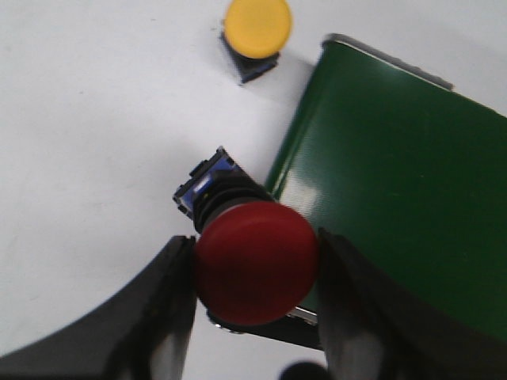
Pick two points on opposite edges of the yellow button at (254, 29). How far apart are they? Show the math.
Physical span ≈ 3.7 cm
Endpoints: (224, 29), (290, 29)
Span in pixels = 290 − 224 = 66 px
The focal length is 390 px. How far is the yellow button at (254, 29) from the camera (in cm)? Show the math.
Distance from the camera = focal length × physical span ÷ span in pixels = 390 × 3.7 ÷ 66 = 21.9 cm
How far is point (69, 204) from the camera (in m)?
0.28
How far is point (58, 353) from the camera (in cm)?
6.1
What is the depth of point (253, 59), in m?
0.25
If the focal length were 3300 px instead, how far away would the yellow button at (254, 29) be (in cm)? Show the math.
Distance from the camera = focal length × physical span ÷ span in pixels = 3300 × 3.7 ÷ 66 = 185.0 cm
